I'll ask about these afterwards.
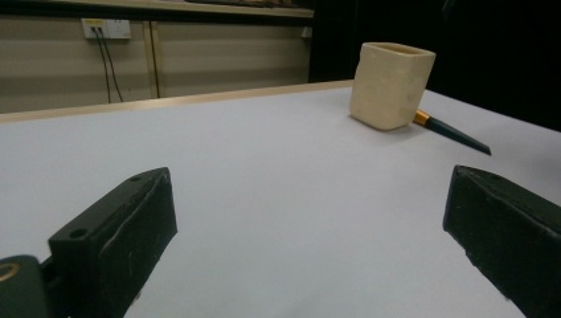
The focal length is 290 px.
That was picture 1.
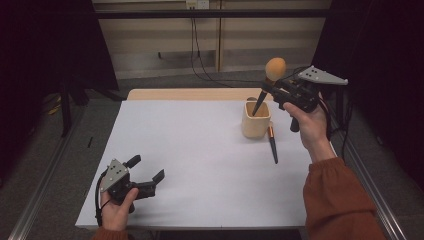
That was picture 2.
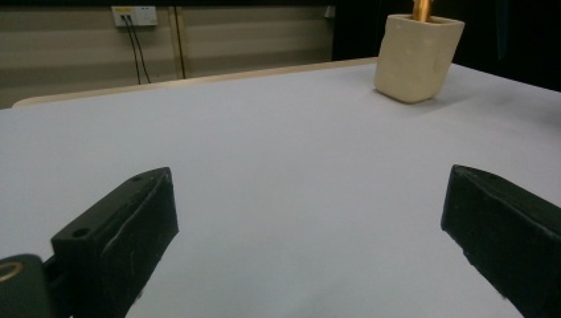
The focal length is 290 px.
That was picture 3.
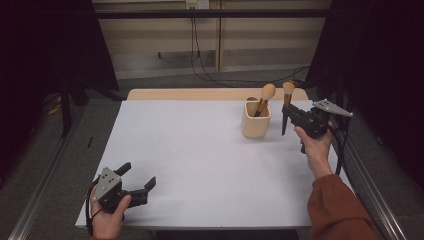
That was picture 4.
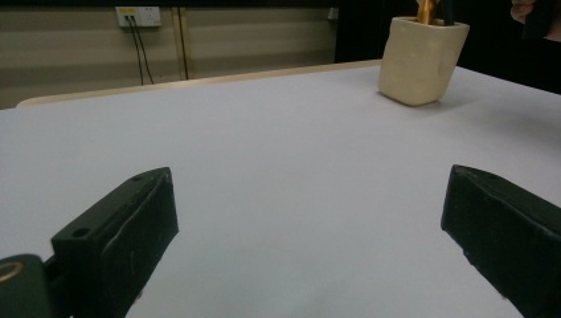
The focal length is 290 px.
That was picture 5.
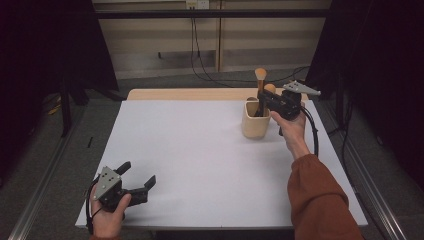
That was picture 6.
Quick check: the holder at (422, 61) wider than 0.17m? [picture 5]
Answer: No.
